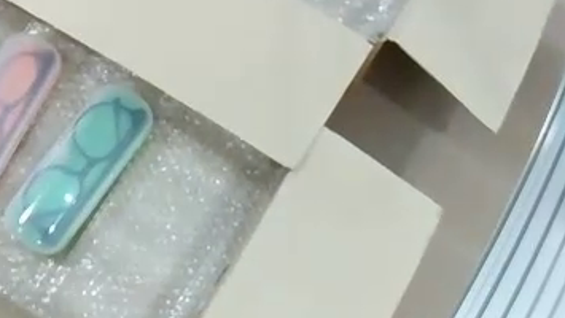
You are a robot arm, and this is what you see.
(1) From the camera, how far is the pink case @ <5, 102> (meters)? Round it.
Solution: about 0.52 m
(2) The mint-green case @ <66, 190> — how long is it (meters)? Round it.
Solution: about 0.16 m
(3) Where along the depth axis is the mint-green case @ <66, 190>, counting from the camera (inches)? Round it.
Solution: about 18 in
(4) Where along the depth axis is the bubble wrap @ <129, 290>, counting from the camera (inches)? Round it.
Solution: about 19 in
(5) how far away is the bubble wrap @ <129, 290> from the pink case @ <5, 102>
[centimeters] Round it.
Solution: about 22 cm
